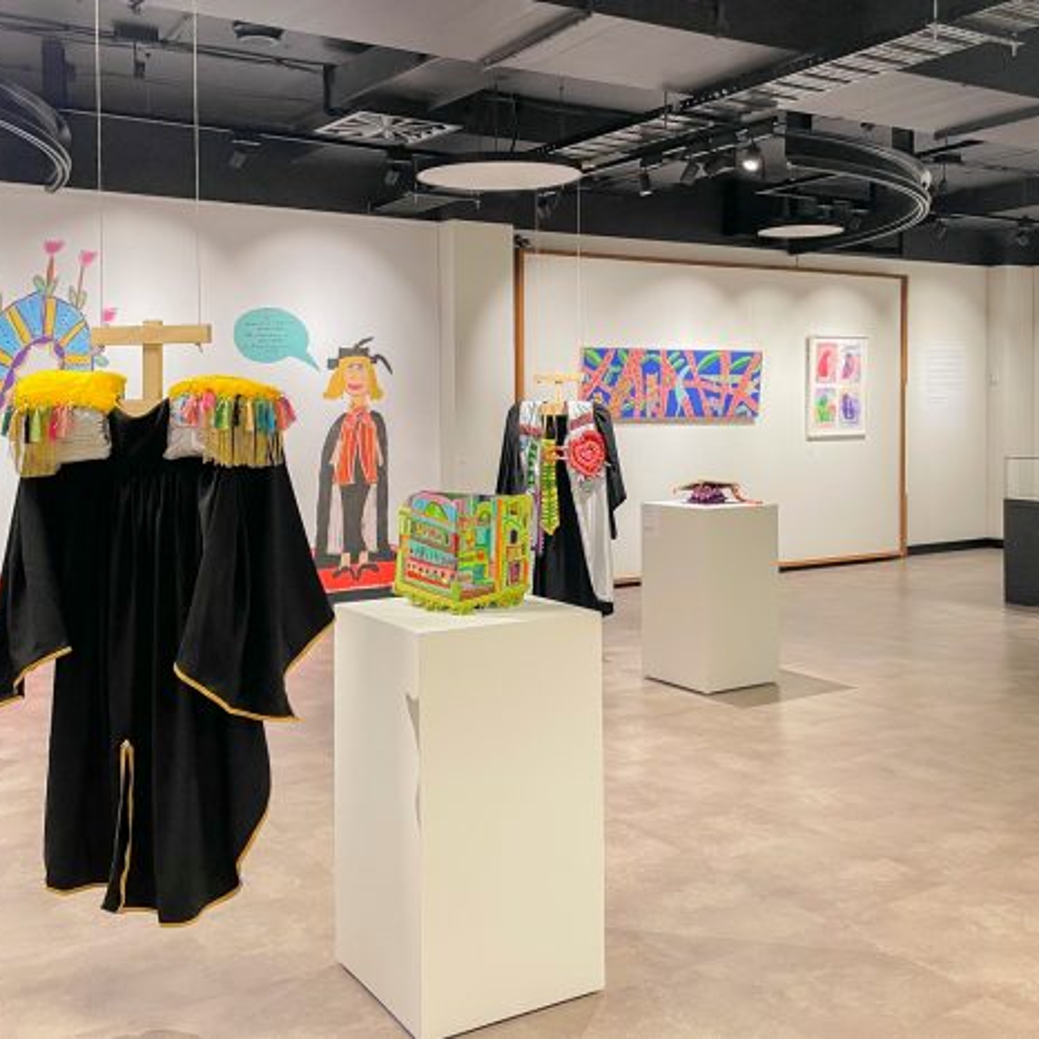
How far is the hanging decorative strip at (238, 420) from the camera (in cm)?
285.2
